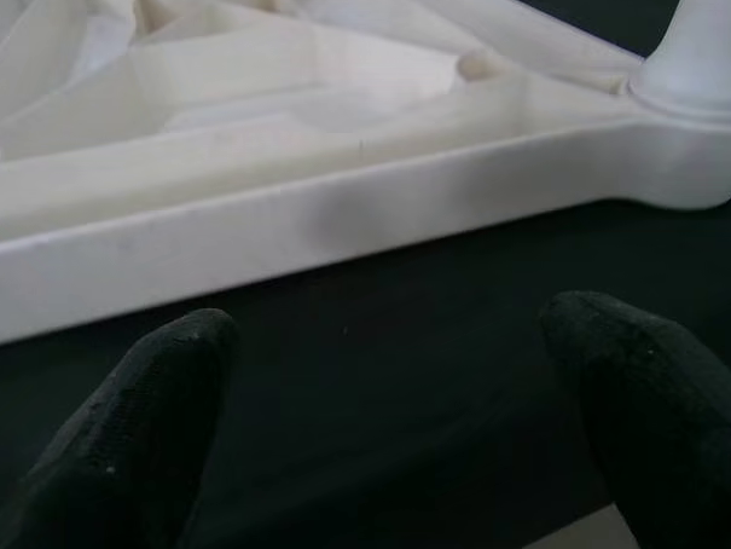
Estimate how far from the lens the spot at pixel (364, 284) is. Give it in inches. 6.5 inches
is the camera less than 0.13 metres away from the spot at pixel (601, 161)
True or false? false
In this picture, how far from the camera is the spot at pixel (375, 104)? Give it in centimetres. 24.9 centimetres
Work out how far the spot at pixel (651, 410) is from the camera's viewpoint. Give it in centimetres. 6.7 centimetres
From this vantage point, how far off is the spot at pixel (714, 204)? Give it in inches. 7.5 inches
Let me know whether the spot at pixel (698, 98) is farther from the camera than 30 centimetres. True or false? false
